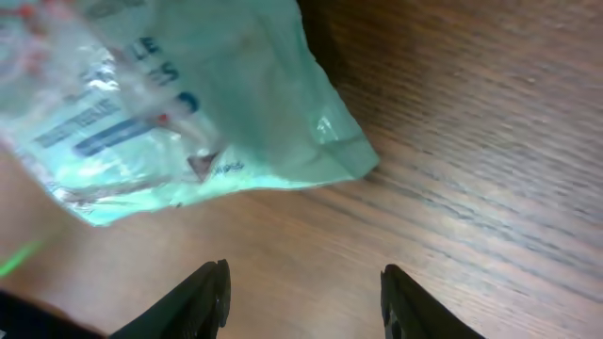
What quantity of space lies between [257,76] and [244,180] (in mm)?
24

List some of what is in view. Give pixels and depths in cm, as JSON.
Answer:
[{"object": "packet", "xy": [187, 104], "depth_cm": 6.2}]

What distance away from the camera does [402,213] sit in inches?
4.31

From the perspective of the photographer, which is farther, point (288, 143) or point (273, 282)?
point (273, 282)

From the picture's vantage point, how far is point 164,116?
6.5cm

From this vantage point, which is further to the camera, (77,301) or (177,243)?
(77,301)

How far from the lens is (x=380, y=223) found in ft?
0.38

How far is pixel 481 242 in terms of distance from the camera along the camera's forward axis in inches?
4.22

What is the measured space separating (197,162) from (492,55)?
75mm

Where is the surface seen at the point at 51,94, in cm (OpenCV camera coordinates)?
(-5.7, -1.7, 7.0)

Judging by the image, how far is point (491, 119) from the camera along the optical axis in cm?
8.2

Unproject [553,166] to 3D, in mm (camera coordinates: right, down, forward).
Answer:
(71, -1, 84)

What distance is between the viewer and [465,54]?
2.93 inches

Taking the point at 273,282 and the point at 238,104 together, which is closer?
the point at 238,104

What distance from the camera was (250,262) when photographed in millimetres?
157

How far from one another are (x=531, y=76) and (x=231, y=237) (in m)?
0.13

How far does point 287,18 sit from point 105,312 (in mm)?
318

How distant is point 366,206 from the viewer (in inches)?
4.44
